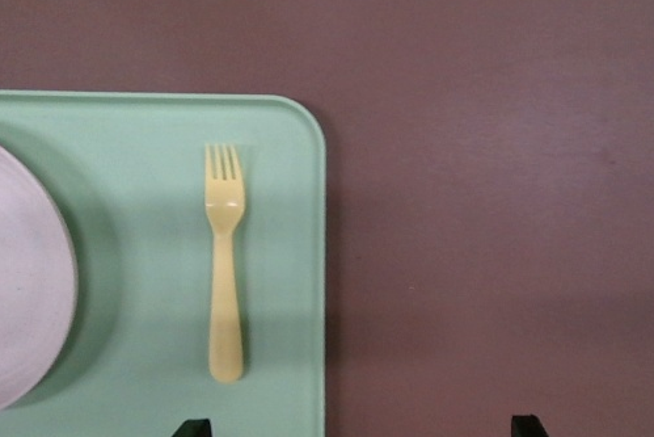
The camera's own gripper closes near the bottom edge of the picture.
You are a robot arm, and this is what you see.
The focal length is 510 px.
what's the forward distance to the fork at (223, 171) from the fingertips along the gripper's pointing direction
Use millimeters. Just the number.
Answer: 178
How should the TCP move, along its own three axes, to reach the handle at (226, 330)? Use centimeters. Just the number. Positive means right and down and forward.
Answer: -10.2, 2.1, 17.5
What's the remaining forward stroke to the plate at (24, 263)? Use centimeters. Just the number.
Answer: 17.1
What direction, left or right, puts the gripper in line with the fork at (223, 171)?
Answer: left
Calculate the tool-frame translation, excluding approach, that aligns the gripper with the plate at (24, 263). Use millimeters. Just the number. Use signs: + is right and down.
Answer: -231, -25
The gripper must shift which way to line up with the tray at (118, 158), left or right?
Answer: left
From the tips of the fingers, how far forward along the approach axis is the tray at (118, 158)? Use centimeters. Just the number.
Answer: 17.8
